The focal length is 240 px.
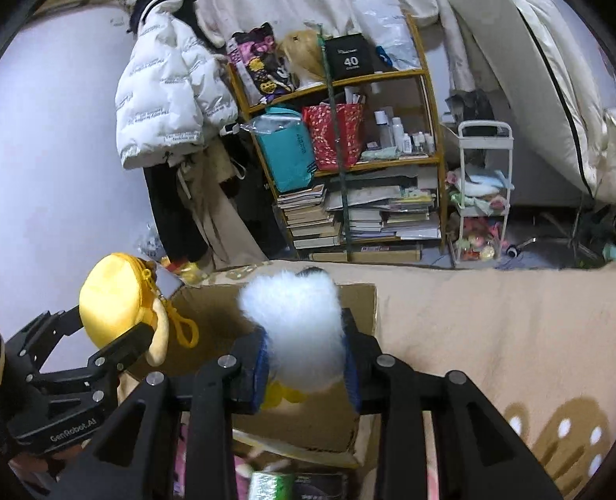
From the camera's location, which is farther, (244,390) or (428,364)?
(428,364)

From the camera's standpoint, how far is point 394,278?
0.361 m

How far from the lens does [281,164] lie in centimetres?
85.5

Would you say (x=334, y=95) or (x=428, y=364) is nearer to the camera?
(x=428, y=364)

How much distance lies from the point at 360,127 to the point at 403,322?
0.764m

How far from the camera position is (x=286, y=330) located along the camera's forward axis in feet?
0.330

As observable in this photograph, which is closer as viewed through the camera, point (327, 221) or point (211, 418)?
point (211, 418)

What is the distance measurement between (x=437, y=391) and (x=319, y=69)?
0.933 meters

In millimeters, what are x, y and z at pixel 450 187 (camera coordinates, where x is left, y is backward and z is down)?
(-520, -757, -230)

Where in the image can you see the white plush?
(297, 319)

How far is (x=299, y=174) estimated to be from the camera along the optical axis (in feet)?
2.890

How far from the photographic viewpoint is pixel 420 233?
919mm

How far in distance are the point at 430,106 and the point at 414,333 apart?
73.6 centimetres

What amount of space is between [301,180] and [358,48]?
1.805 ft

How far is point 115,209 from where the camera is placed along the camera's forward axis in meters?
0.834

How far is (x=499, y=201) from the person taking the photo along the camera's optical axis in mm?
579

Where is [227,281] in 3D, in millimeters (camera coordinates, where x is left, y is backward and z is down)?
(171, -493, 67)

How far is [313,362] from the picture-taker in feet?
0.313
